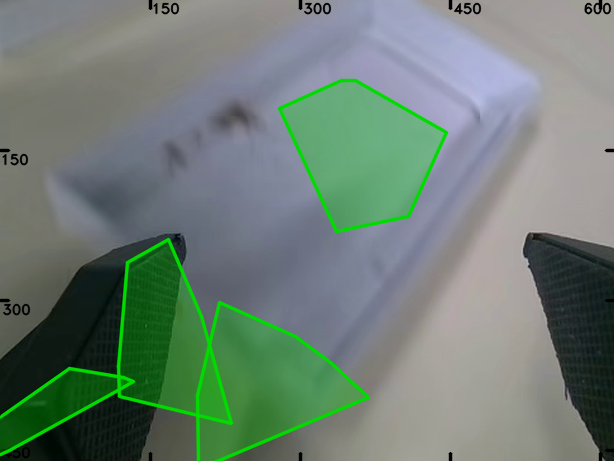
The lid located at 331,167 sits 20.6 cm from the camera.
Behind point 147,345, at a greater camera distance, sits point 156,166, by 10.4 cm.
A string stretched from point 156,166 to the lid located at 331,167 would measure 7.0 cm.
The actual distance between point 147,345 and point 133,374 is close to 0.7 cm.
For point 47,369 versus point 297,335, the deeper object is point 297,335.
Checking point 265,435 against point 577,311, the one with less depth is point 577,311.
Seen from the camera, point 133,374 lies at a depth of 7.5 cm.
